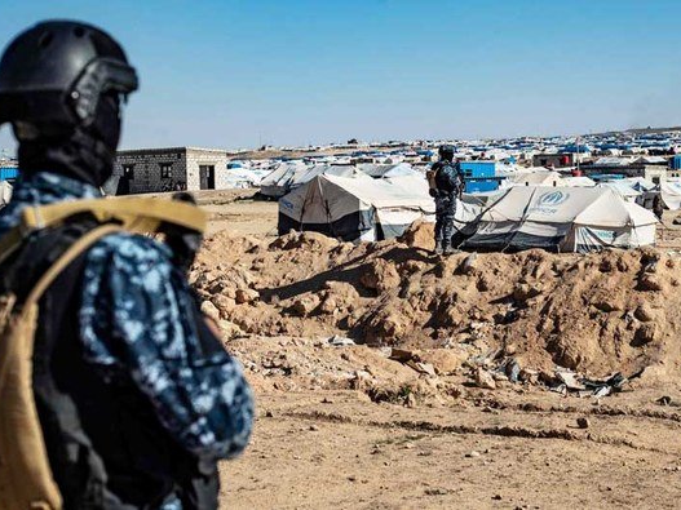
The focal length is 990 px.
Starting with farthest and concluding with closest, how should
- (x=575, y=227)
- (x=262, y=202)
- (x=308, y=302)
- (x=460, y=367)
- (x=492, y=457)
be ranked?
1. (x=262, y=202)
2. (x=575, y=227)
3. (x=308, y=302)
4. (x=460, y=367)
5. (x=492, y=457)

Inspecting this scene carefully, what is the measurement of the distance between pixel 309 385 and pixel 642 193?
1183 inches

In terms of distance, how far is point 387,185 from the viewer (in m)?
26.6

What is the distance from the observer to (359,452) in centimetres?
895

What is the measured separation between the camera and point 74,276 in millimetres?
2013

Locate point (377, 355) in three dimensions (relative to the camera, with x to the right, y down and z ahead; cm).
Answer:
(51, 137, 1342)

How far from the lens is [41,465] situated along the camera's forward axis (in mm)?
2043

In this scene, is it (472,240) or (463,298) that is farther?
(472,240)

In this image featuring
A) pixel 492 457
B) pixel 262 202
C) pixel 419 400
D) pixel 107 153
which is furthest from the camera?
pixel 262 202

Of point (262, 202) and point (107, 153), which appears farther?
point (262, 202)

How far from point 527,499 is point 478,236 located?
12600 millimetres

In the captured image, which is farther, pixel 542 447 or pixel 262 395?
pixel 262 395

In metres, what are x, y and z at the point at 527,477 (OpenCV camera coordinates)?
(1.55, 1.84, 8.16)

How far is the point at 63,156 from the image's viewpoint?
2.25 m

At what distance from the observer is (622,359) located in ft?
43.3

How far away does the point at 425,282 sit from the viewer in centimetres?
1585

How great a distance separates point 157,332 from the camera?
199 centimetres

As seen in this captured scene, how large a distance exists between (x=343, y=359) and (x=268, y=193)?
3594 centimetres

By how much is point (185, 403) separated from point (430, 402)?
937 cm

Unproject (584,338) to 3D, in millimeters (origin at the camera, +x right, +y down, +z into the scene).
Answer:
(3361, 1156, 13572)

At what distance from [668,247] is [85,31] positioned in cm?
2447

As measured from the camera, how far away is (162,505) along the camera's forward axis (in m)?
2.15

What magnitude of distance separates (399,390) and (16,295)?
961 centimetres
